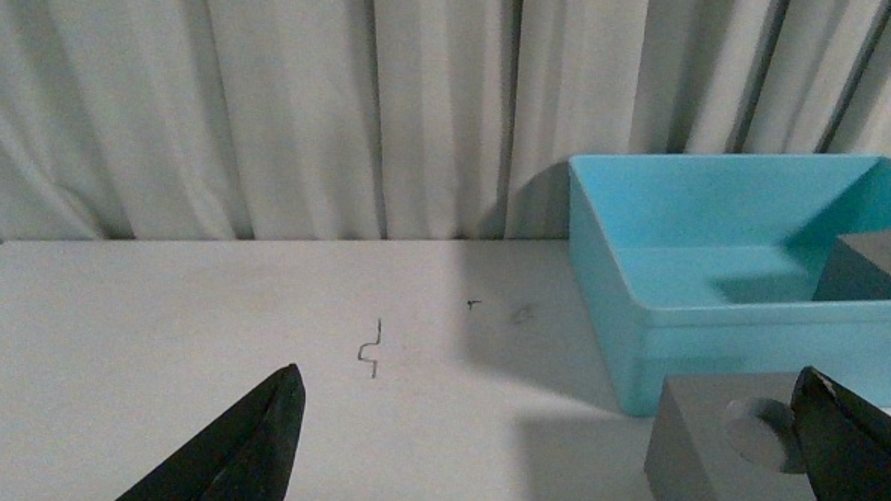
Are my finger tips less than 110 mm off from the blue box at [681, 309]? no
